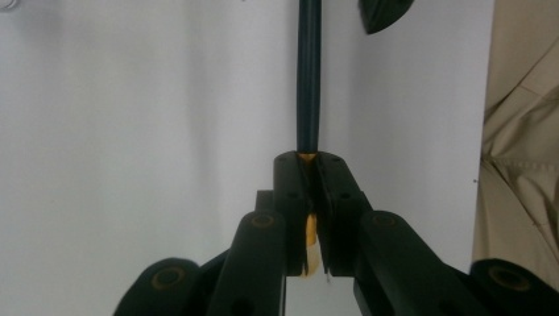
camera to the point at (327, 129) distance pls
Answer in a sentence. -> Measured from the camera, the point at (327, 129) is 0.182 m away.
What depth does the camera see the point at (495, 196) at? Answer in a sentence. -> In camera coordinates, the point at (495, 196) has a depth of 0.302 m.
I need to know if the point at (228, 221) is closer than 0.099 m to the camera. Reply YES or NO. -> NO.
